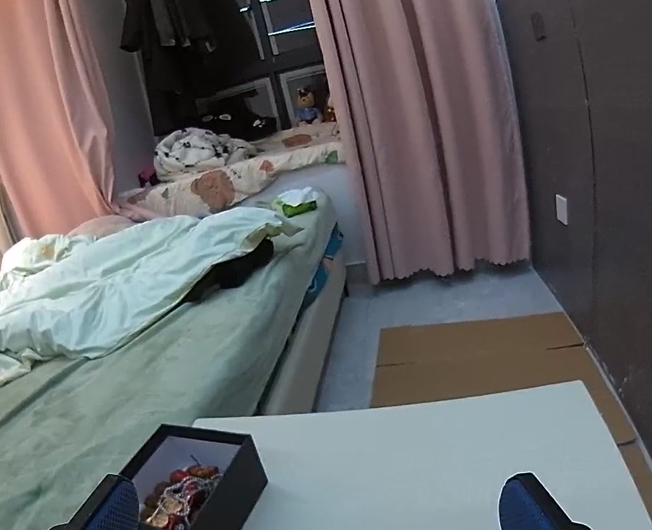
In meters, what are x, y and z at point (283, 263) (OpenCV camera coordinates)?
(-0.100, -0.005, 1.033)

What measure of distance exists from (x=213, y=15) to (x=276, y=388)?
2658 mm

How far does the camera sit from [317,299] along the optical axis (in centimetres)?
123.4

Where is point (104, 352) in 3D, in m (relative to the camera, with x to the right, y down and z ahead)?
(-0.424, 0.152, 0.739)

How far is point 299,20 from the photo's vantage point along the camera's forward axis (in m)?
2.479

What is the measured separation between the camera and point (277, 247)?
3.641 ft

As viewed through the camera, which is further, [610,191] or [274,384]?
[610,191]

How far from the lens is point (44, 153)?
6.308 ft

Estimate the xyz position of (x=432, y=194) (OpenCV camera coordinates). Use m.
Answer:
(0.411, -0.284, 1.646)

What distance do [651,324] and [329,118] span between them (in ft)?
7.291

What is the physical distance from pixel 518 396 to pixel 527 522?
14.01 inches

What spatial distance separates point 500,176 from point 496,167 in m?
0.040

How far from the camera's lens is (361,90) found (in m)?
1.565

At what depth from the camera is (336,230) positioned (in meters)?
1.701

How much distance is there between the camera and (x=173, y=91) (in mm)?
2142

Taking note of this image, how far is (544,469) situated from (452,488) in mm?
82

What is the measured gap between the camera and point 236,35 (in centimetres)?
254.3

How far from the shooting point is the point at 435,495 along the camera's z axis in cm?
30.7

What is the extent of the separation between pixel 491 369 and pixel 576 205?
1.877 feet

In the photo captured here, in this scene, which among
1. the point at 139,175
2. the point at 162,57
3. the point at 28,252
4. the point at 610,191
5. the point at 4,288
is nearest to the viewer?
the point at 610,191

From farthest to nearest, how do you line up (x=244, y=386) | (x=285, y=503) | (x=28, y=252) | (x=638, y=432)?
(x=28, y=252) > (x=638, y=432) > (x=244, y=386) > (x=285, y=503)

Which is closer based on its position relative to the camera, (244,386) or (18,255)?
(244,386)
